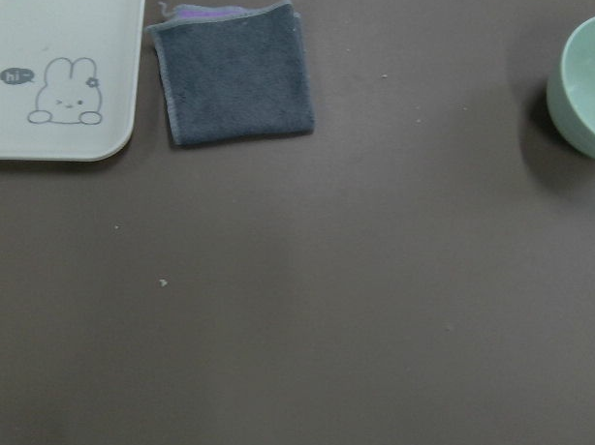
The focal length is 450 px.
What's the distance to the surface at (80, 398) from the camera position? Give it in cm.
It's about 32.3cm away.
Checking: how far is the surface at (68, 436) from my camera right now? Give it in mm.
317mm.
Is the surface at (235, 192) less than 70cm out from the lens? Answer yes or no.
yes
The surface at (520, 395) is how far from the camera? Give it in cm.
The camera is 35.0cm from the surface at (520, 395).
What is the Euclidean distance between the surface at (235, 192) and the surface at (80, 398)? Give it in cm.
Approximately 19.0cm.
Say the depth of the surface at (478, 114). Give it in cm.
Maybe 40.6cm.
